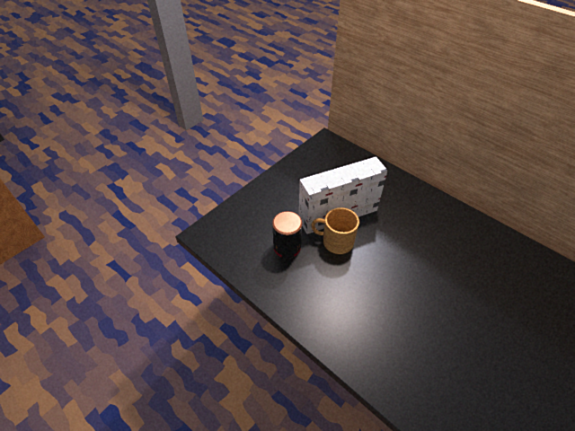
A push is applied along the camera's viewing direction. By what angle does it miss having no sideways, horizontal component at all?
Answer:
40 deg
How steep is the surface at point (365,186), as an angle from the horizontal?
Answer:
90 deg
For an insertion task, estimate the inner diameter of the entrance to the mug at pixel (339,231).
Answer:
3.1 inches
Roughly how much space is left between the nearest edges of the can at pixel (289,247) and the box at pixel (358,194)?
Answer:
1.3 inches
